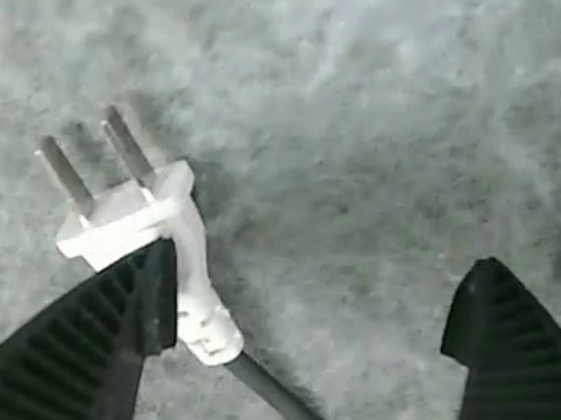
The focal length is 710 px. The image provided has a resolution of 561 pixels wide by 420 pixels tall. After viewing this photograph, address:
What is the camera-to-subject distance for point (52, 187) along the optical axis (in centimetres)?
13.0

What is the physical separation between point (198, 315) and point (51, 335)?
3.8 cm

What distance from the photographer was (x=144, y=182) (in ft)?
0.40

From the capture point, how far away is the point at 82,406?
0.09m

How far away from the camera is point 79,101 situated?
4.77 inches

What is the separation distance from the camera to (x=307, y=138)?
12.6 cm

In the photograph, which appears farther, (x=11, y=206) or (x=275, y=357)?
(x=275, y=357)

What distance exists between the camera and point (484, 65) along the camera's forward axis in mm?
119

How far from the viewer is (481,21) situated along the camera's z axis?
115 millimetres

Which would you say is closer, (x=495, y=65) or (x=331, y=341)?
(x=495, y=65)

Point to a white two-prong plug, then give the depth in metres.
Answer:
(130, 217), 0.123 metres

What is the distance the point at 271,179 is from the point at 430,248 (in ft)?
0.11

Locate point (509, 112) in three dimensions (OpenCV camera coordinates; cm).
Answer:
(3.9, -1.7, 12.4)

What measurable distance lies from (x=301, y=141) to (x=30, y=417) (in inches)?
2.49

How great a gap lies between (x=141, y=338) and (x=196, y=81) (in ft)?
0.14

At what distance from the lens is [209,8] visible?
0.371 ft

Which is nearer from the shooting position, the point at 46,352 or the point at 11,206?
the point at 46,352

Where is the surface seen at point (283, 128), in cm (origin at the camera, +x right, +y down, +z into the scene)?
(0.1, -1.4, 12.5)
